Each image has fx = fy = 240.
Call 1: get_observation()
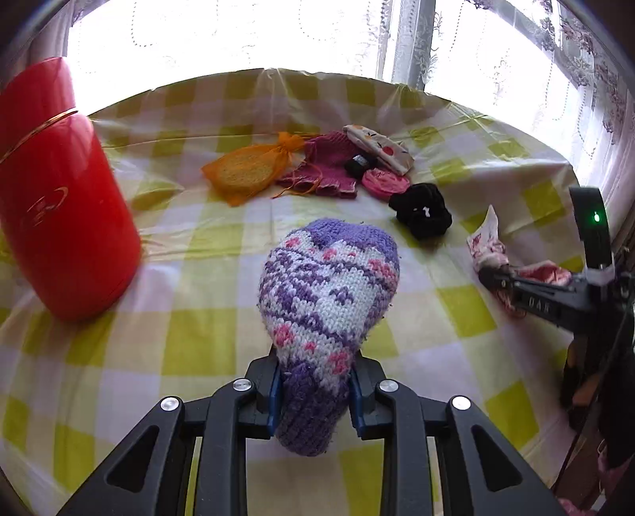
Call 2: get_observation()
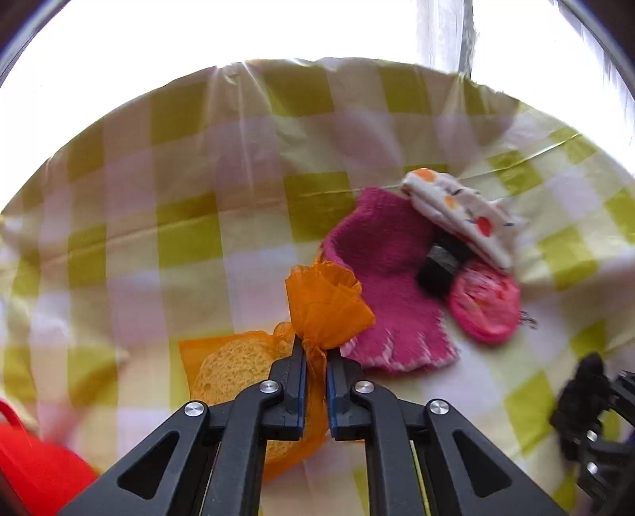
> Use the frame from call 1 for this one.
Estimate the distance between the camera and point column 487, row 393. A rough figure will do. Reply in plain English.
That's 134 mm.
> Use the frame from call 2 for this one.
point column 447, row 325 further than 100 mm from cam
yes
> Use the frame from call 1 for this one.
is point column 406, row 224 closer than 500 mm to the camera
yes
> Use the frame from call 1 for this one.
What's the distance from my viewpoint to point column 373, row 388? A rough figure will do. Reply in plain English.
I'd estimate 79 mm.
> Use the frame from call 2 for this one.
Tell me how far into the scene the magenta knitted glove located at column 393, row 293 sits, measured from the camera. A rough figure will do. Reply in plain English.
Around 171 mm.
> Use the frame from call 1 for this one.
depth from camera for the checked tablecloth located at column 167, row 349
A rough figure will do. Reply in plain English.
Around 147 mm.
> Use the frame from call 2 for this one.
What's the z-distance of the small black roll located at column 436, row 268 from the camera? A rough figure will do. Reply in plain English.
Its depth is about 162 mm.
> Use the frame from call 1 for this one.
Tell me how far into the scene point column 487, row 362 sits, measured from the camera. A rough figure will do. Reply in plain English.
I'd say 152 mm.
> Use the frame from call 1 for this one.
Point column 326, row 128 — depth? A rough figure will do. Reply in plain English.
Estimated at 363 mm.
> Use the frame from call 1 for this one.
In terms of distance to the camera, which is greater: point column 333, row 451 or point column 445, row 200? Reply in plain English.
Point column 445, row 200 is further.
